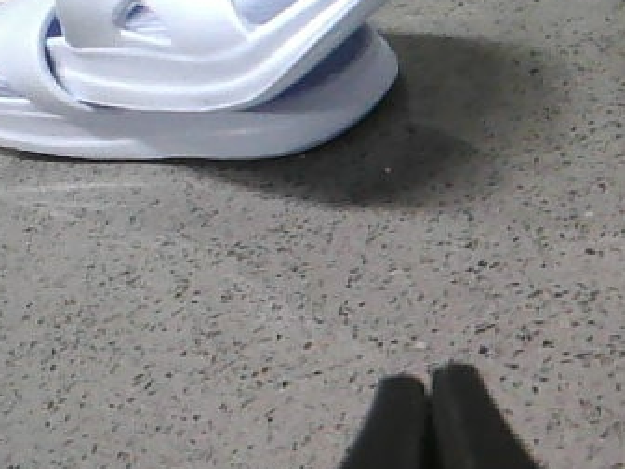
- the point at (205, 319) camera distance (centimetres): 29.8
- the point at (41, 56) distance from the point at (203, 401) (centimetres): 16.9
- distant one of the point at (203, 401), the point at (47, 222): point at (47, 222)
